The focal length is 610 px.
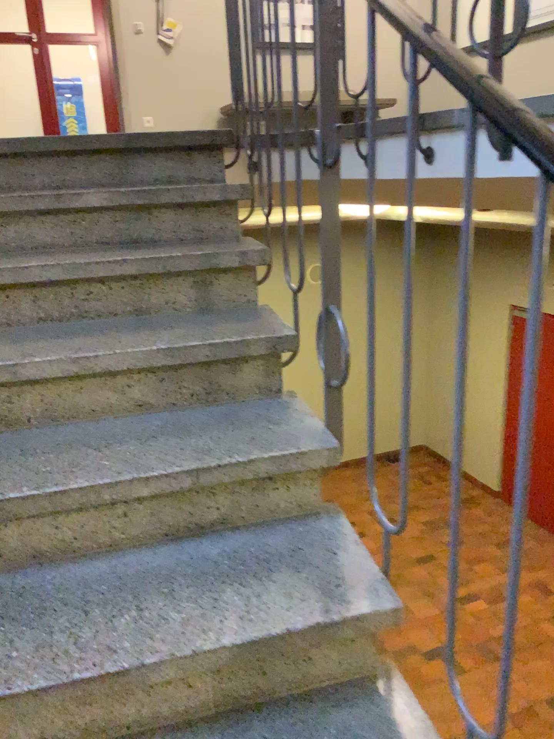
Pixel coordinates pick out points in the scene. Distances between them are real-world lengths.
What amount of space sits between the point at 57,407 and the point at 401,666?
0.92 m

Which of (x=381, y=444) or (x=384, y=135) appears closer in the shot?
(x=381, y=444)

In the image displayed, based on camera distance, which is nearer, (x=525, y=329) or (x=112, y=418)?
(x=525, y=329)

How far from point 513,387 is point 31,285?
4.40 ft

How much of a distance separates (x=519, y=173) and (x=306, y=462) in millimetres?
1027

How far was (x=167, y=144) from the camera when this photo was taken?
7.12 feet

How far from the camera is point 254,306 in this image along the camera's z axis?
5.68 ft

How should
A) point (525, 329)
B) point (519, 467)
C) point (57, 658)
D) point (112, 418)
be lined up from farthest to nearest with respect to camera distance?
point (112, 418)
point (57, 658)
point (519, 467)
point (525, 329)

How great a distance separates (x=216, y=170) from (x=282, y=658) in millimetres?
1580

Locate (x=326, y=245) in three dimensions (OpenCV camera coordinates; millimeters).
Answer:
(102, -235, 1242)

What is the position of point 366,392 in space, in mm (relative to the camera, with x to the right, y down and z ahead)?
(179, 62, 1211)

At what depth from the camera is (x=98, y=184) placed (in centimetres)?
200

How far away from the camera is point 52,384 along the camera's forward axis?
1.42 metres

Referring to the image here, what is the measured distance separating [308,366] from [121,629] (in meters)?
0.77

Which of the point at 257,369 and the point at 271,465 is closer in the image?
the point at 271,465

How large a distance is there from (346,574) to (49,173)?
64.2 inches

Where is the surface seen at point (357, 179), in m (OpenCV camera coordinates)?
(0.30, -0.67, 2.24)

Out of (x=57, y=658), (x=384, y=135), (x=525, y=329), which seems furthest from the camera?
(x=384, y=135)

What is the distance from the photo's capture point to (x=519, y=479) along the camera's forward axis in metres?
0.73

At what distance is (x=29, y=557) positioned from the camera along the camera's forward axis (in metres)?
1.20

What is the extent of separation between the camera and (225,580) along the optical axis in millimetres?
1114

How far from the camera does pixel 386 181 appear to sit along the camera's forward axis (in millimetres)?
2039

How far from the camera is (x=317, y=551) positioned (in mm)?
1187
